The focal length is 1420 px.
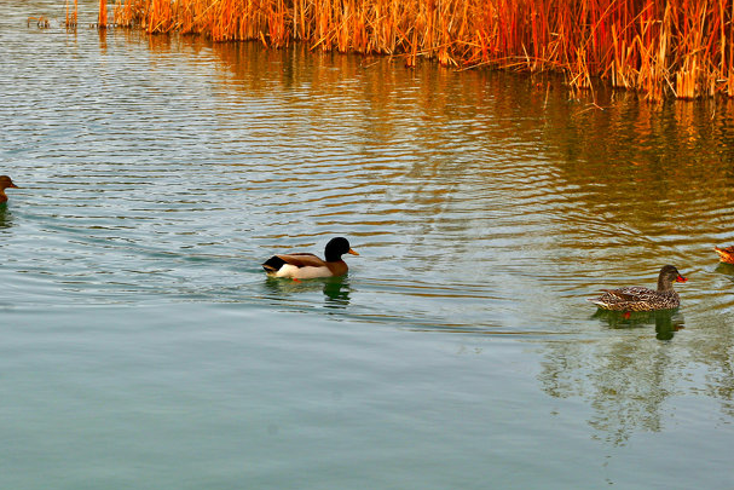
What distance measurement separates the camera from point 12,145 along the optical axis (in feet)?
43.0

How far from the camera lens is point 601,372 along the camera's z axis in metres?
7.51

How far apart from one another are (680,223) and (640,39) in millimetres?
5579

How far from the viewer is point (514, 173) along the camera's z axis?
12397mm

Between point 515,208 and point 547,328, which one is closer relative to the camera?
point 547,328

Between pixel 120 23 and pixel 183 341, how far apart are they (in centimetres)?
1607

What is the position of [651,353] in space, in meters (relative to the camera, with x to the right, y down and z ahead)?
(1.55, 0.59, 7.82)

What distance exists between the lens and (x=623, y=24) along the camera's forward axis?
53.1 ft

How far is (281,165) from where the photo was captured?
12.5 metres

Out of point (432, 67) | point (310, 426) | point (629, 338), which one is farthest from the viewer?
point (432, 67)

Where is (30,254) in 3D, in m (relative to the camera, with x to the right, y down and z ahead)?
(-2.26, 0.06, 9.52)

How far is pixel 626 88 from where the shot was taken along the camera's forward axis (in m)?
16.4

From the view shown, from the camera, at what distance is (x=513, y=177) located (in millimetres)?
12231

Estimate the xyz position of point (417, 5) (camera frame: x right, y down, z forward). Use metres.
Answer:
(0.68, -3.20, 19.11)

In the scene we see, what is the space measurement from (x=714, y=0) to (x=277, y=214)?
679 centimetres

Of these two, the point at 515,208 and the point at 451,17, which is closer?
the point at 515,208

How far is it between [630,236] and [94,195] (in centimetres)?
414

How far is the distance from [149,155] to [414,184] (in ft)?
8.37

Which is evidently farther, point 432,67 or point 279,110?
point 432,67

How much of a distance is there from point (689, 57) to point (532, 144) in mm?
2933

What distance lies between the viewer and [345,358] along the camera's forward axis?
7.62 m

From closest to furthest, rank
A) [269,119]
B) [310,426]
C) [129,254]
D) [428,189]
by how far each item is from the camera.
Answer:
[310,426], [129,254], [428,189], [269,119]

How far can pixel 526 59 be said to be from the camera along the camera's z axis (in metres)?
17.6
